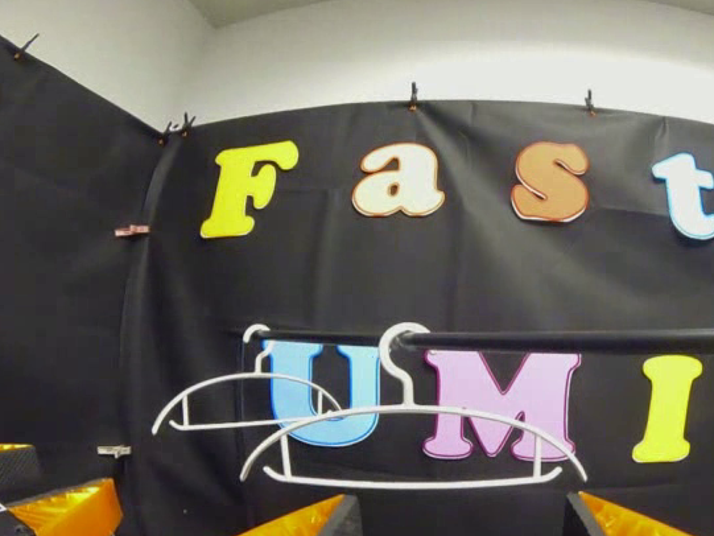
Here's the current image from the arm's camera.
Question: What is the depth value of pixel column 176, row 432?
Answer: 1.042 meters

Question: How far is pixel column 176, row 432 away from pixel column 223, row 91?
Answer: 1.449 meters

Question: How far apart, point to point, are pixel column 605, row 343 and pixel column 180, row 42?
Answer: 2.306 meters

Question: What depth would a depth sensor at the camera report for pixel column 223, row 91?
Answer: 1.607 meters

Question: Distance from pixel column 466, row 264 to pixel column 422, row 75?
Answer: 0.919 meters

Question: Guess how far pixel column 180, row 42 is from the lens.
Answer: 1.729 meters

